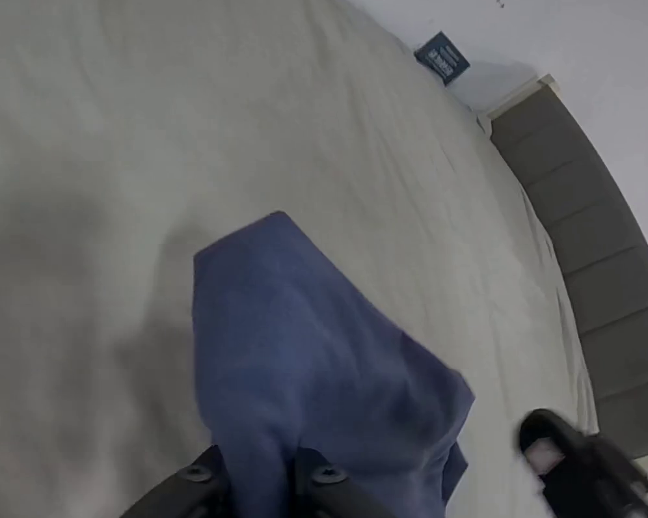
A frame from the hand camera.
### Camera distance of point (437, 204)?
43.5 centimetres

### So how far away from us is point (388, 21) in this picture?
96.4 centimetres

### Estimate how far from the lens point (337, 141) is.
31.1 centimetres

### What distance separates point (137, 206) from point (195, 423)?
9.7 centimetres

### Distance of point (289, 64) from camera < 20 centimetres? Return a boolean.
False

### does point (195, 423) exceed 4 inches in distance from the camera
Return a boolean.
True

